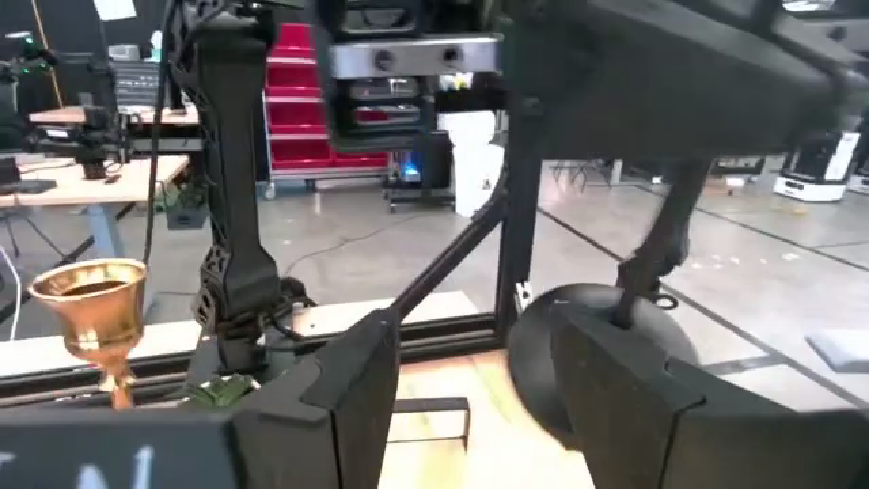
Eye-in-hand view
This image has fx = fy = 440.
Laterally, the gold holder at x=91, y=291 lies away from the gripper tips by 13.7 cm to the left.
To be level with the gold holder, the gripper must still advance 4.7 cm.
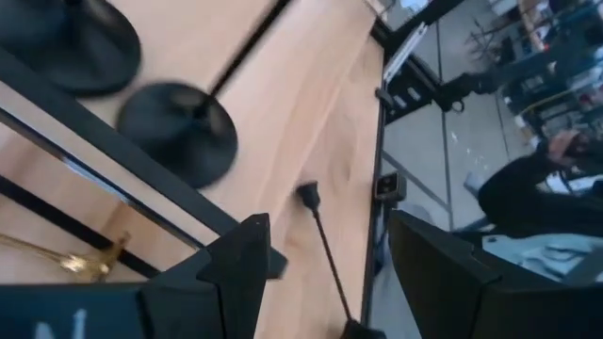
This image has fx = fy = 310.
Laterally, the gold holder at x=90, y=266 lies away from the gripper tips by 16.9 cm to the left.
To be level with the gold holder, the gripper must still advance 9.0 cm.
